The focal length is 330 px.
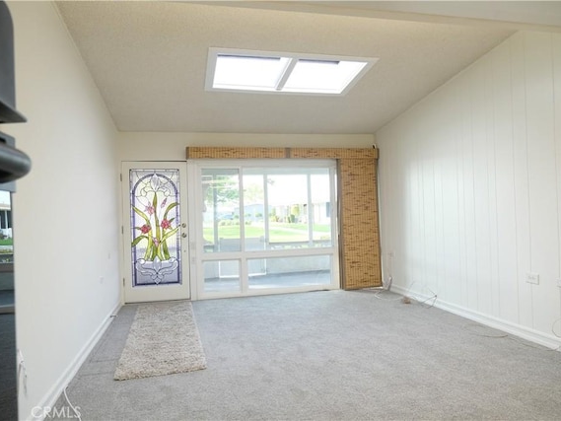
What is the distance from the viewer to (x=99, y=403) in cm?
210

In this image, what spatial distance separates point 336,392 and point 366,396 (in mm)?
187

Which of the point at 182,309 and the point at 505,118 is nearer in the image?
the point at 505,118

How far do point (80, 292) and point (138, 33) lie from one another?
2.22 m

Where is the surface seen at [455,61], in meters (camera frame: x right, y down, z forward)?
(1.85, -1.57, 3.58)

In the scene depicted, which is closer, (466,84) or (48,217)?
(48,217)

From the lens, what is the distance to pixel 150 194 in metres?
4.76

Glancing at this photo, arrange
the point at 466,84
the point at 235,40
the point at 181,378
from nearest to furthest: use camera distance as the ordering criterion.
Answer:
the point at 181,378 < the point at 235,40 < the point at 466,84

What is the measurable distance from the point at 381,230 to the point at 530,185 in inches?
101

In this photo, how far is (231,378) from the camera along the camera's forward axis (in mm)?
2418

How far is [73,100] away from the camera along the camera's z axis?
8.95ft

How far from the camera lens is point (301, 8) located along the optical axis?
1827 millimetres

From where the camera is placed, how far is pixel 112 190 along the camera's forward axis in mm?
4275

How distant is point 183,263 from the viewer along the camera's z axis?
4.81 metres

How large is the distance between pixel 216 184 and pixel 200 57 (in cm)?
212

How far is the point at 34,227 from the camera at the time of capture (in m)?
1.89

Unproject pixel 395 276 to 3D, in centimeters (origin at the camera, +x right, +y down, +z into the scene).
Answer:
(175, 101, 514)

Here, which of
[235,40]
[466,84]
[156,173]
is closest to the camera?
[235,40]

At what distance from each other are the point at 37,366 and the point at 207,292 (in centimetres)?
304

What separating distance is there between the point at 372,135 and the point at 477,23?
350 centimetres

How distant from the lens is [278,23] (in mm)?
2757

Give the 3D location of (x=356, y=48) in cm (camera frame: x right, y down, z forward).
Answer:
(72, -155, 321)

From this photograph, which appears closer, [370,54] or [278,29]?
[278,29]
